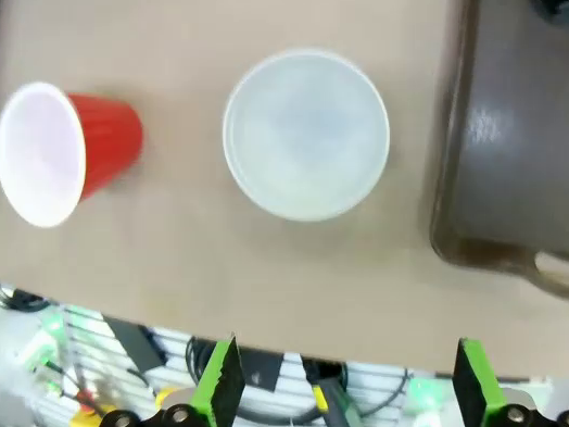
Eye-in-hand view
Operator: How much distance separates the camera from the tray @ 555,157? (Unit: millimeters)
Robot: Around 289 mm.
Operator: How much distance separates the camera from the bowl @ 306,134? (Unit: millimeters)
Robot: Around 297 mm.
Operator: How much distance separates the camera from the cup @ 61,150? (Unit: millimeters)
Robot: Around 211 mm.
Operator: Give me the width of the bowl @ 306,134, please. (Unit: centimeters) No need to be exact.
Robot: 11 cm, roughly.
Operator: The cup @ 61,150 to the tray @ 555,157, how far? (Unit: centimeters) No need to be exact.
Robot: The distance is about 37 cm.
